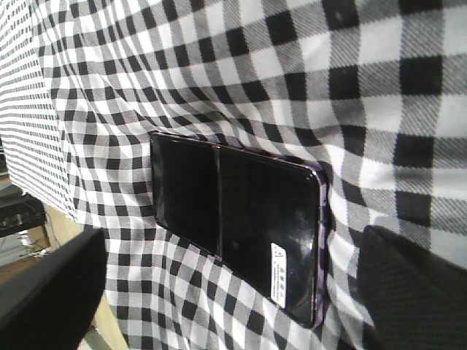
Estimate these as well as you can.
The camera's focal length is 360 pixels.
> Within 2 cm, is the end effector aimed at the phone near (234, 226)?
no
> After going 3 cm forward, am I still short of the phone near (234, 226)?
yes
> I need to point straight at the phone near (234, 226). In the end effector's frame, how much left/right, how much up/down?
0.1 cm to the left, 3.4 cm down
